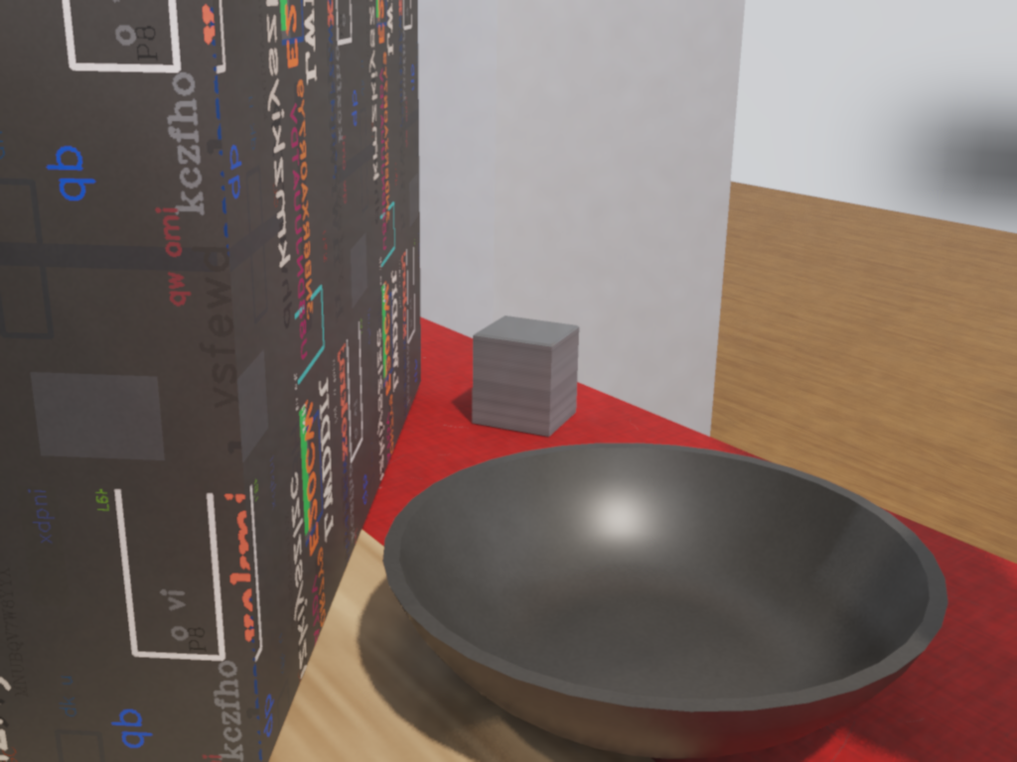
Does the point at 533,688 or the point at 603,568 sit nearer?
the point at 533,688

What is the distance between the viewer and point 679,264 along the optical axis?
7.310 feet

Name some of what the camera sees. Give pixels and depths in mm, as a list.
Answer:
- bowl [663,594]: 238 mm

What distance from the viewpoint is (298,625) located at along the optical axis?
208mm

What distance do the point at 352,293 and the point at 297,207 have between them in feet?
0.18

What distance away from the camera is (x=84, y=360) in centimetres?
16.4

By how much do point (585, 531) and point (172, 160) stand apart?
0.426 ft

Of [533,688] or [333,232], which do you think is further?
[333,232]

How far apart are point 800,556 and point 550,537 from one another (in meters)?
0.05

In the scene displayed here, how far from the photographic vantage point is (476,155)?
1924 mm

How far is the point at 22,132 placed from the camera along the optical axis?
0.15 m

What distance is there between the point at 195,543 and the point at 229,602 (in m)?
0.01

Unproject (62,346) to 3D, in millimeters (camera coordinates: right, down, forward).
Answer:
(-65, -5, 164)

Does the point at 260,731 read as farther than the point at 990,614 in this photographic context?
No

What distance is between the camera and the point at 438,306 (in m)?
2.11

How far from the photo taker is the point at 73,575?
17.6 centimetres

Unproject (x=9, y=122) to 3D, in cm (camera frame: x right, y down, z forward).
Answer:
(-6.8, -3.5, 15.4)

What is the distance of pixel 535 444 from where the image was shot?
0.33 metres
